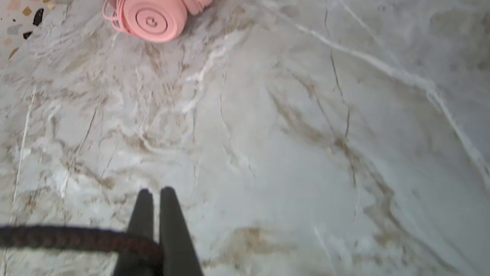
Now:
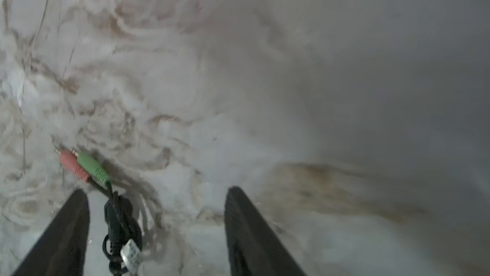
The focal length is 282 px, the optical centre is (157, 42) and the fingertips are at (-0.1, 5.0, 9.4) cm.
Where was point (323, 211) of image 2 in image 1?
[257, 252]
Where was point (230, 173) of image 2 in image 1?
[211, 236]
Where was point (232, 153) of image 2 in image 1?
[212, 224]
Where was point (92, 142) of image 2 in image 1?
[122, 222]
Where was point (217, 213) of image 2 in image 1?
[204, 261]
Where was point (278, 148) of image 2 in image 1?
[236, 220]
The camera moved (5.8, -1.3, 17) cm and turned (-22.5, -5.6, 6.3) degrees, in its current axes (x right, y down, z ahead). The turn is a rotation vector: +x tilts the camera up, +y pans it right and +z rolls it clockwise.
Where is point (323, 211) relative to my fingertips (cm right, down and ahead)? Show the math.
Same point in image 1: (257, 252)
Lens distortion: small, but non-square pixels can throw off triangulation
Depth by eye ~ 12.7 cm
Right of the camera ~ 7.5 cm
Down from the camera ~ 7.1 cm
Offset = (right, down, depth) - fingertips = (7.5, 7.1, 12.7) - (-0.1, 5.0, 9.4) = (7.6, 2.1, 3.3) cm
Between the fingers? no
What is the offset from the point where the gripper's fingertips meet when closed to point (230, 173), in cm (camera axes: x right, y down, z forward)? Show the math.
Same point in image 1: (211, 236)
Lens distortion: small, but non-square pixels can throw off triangulation
Depth by eye ~ 15.3 cm
Right of the camera ~ 4.0 cm
Down from the camera ~ 6.7 cm
Offset = (right, down, depth) - fingertips = (4.0, 6.7, 15.3) - (-0.1, 5.0, 9.4) = (4.1, 1.7, 5.9) cm
Between the fingers? no
